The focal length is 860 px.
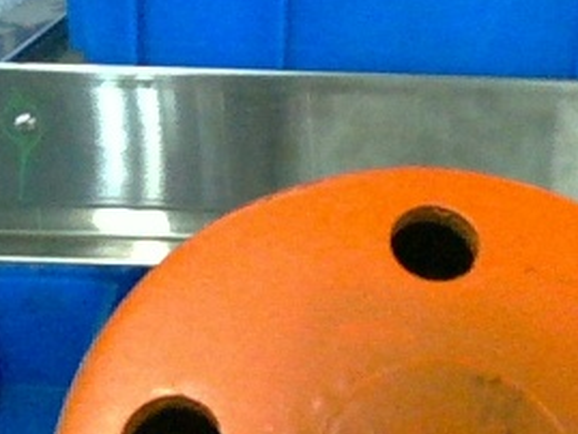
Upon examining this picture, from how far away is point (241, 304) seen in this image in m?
0.078

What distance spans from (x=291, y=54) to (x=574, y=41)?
0.411 ft

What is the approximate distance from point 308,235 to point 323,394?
0.017m

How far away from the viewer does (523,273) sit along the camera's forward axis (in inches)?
3.15

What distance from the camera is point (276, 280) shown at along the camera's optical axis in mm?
80

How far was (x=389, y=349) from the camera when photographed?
0.075 m

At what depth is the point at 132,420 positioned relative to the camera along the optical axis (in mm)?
73

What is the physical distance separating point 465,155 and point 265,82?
9.5cm

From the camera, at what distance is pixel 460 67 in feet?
1.284

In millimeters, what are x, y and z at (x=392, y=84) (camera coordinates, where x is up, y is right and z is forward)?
(56, 44, 372)

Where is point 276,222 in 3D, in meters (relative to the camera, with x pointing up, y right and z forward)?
(-0.001, -0.001, 0.085)

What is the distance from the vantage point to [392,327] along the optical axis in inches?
2.99

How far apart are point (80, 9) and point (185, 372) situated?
337 mm

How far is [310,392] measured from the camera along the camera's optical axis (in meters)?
0.073

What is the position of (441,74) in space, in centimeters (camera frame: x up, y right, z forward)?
(6.4, 6.8, 39.2)

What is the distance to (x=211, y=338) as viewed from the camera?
7.6cm

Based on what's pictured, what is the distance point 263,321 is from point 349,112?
30.6 centimetres
